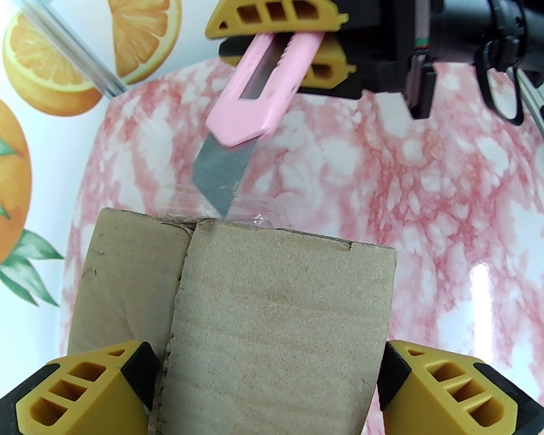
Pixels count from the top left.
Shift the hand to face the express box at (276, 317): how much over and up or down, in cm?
right: 0.9 centimeters, up: 2.0 centimeters
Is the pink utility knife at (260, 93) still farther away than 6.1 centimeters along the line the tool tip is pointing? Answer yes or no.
no
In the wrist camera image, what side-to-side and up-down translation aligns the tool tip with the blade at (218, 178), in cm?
left: 0.7 centimeters, up: 5.5 centimeters
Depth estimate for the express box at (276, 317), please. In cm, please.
8.1 centimeters
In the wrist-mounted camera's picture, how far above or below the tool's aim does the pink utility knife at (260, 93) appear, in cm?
up: 7.9 centimeters
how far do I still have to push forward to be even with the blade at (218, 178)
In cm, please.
1.8 centimeters
